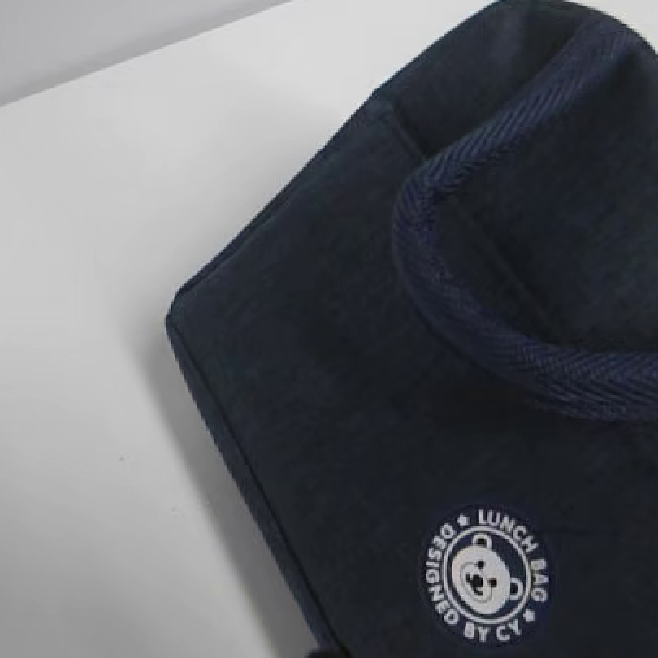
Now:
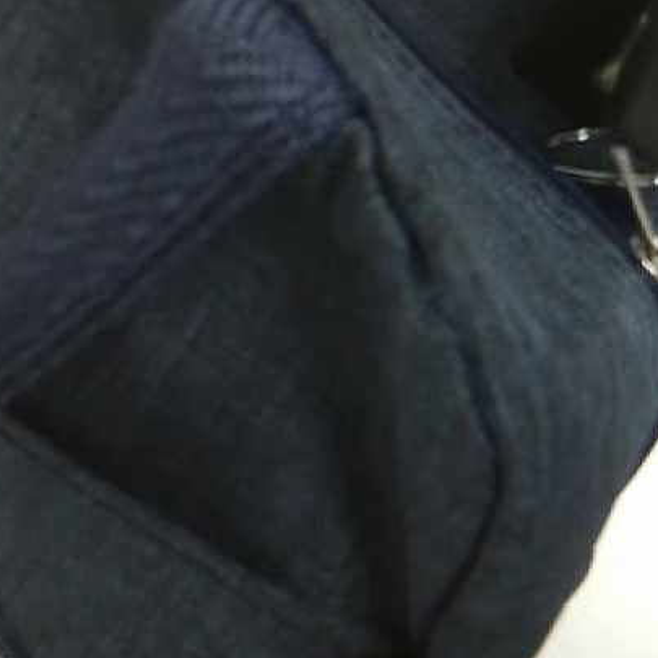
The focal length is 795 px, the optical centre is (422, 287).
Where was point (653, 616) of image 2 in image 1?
out of view
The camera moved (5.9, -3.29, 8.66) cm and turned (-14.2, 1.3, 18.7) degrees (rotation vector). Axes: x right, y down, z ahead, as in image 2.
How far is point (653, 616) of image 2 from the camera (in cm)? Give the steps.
Match in image 1: out of view, so can't triangulate
Depth by eye ≈ 28.8 cm
